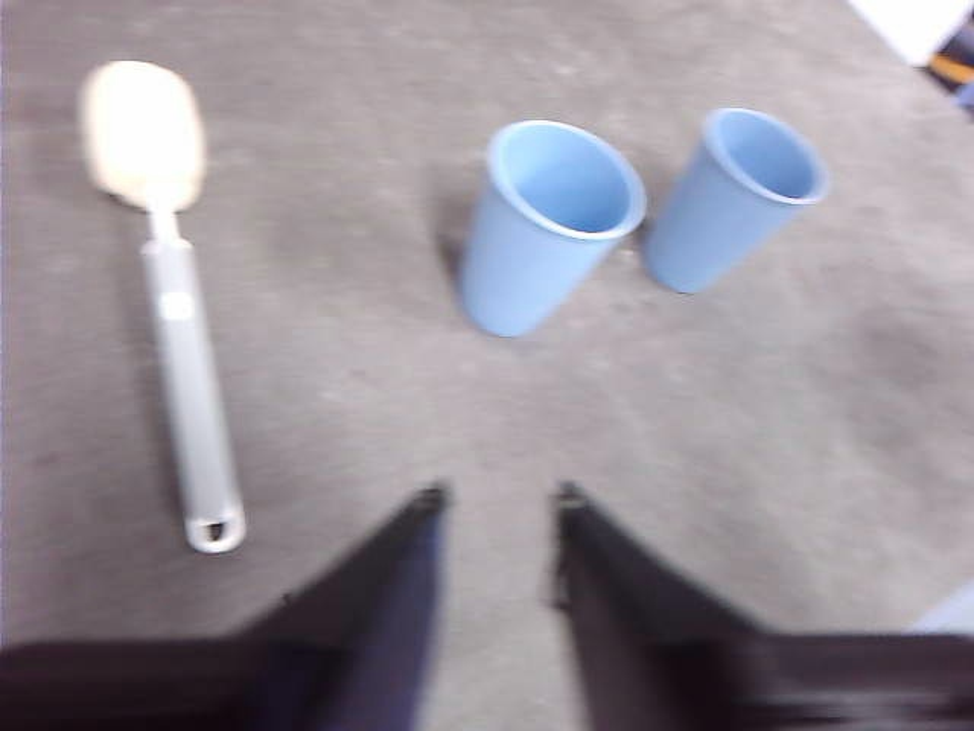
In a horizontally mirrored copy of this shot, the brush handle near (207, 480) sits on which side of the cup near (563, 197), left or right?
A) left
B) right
B)
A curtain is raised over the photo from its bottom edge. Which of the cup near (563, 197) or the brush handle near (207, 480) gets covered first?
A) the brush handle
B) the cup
A)
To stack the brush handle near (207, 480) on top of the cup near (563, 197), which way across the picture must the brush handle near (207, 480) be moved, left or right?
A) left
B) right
B)
